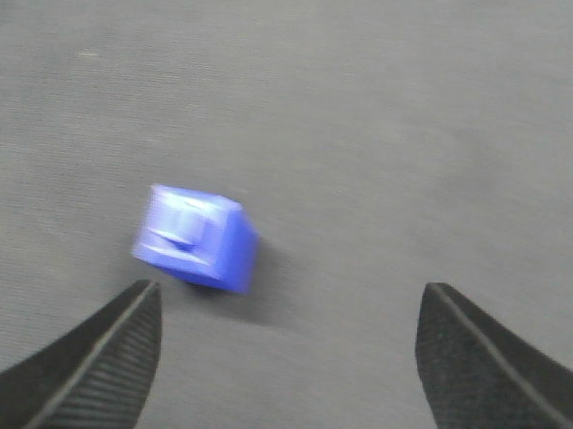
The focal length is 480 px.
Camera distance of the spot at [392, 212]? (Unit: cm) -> 34.5 centimetres
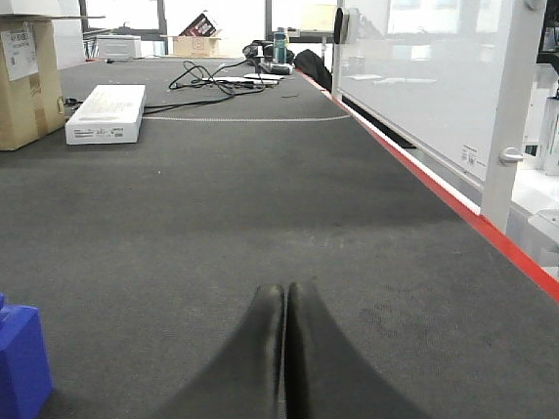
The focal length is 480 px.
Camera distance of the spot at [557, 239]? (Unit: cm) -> 125.9 centimetres
